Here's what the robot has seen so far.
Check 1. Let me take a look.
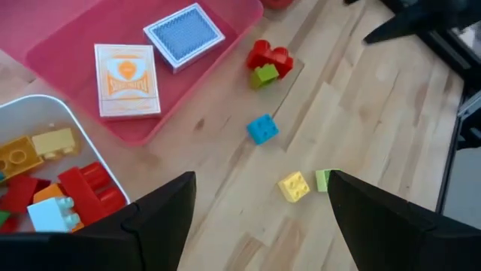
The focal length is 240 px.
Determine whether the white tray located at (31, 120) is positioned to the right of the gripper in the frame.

no

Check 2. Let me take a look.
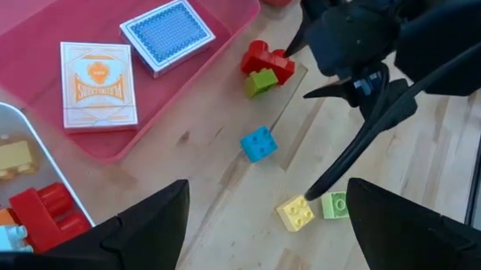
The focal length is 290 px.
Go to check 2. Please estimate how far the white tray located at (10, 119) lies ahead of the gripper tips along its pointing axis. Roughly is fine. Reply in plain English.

12 cm or so.

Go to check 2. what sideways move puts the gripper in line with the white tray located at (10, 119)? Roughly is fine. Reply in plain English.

20 cm to the left, approximately.

